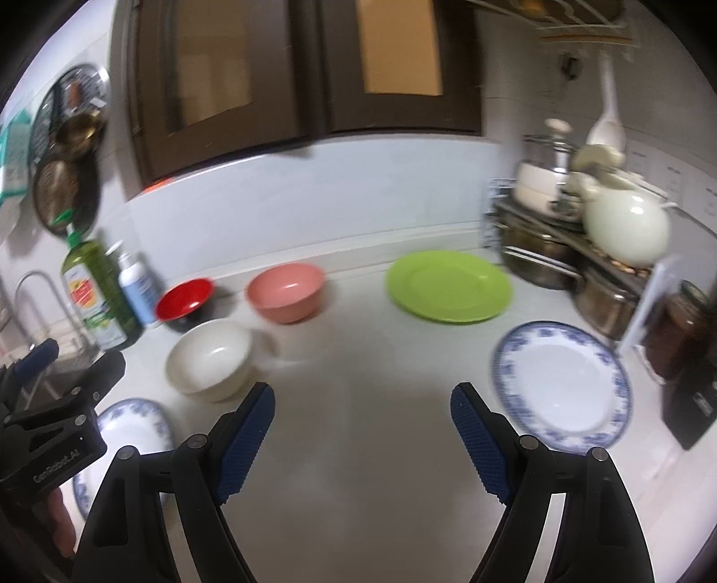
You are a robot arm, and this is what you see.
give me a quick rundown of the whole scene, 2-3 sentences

A kitchen counter with bowls and plates spread around its edges and a mostly clear middle. Bottles stand on the left, and pots plus a pale teapot-like vessel sit on a rack at the right. Dark cabinets hang on the wall above, and black gripper arms with blue pads reach in from the bottom.

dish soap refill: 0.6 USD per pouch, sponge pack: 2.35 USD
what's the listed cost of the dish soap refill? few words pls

0.6 USD per pouch

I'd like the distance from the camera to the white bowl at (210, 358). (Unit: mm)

353 mm from the camera.

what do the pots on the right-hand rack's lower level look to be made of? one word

Metal

